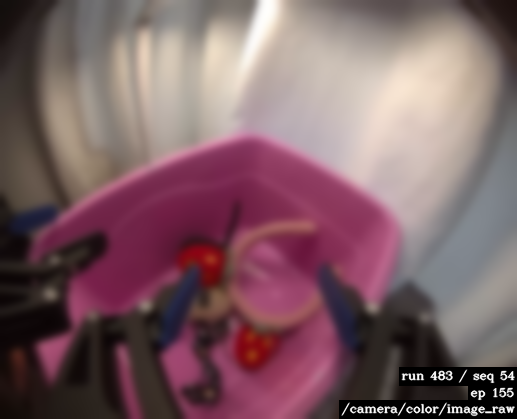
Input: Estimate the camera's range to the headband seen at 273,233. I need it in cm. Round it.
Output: Around 27 centimeters.
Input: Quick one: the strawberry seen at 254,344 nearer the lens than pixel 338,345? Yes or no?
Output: No.
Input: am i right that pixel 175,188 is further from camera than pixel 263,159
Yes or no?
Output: No.
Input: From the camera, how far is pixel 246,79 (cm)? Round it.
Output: Around 20 centimeters.
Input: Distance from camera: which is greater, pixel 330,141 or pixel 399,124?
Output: Pixel 330,141.
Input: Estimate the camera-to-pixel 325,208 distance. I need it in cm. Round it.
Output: Around 25 centimeters.
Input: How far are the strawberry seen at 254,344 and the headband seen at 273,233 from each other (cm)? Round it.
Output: Around 15 centimeters.
